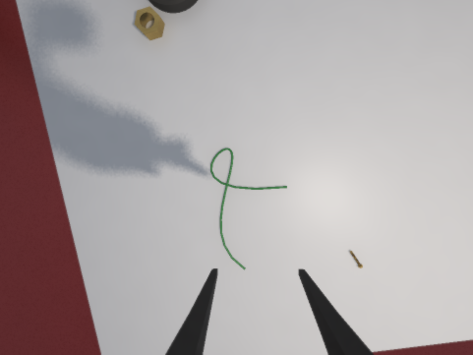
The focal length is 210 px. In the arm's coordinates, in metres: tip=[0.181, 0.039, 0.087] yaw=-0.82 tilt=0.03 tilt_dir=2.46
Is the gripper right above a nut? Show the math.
Nut: pixel (148, 17)
Going straight down, the gripper lands at: (254, 204)
Error right in the picture ≈ -0.151 m
Error up in the picture ≈ 0.267 m
Picture right, in the arm's axes = (cos(yaw), sin(yaw)) = (cos(-0.82), sin(-0.82)) = (0.682, -0.731)
Picture up, in the arm's axes = (-sin(yaw), cos(yaw)) = (0.731, 0.682)
Move = error right × picture right + error up × picture up = -0.151 × (0.682, -0.731) + 0.267 × (0.731, 0.682) = (0.092, 0.292) m
Target = tip + move = (0.181, 0.039) + (0.092, 0.292) = (0.273, 0.331) m
Distance to move = √(0.092² + 0.292²) = 0.306 m
Lined up (within 0.02 m)? 0.306 ≥ 0.02, so no
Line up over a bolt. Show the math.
Bolt: pixel (359, 265)
Going straight down, the gripper lands at: (254, 204)
Error right in the picture ≈ 0.162 m
Error up in the picture ≈ -0.091 m
Picture right, in the arm's axes = (cos(yaw), sin(yaw)) = (cos(-0.82), sin(-0.82)) = (0.682, -0.731)
Picture up, in the arm's axes = (-sin(yaw), cos(yaw)) = (0.731, 0.682)
Move = error right × picture right + error up × picture up = 0.162 × (0.682, -0.731) + (-0.091) × (0.731, 0.682) = (0.044, -0.180) m
Target = tip + move = (0.181, 0.039) + (0.044, -0.180) = (0.225, -0.141) m
Distance to move = √(0.044² + (-0.180)²) = 0.185 m
Lined up before moving (within 0.02 m)? 0.185 ≥ 0.02, so no
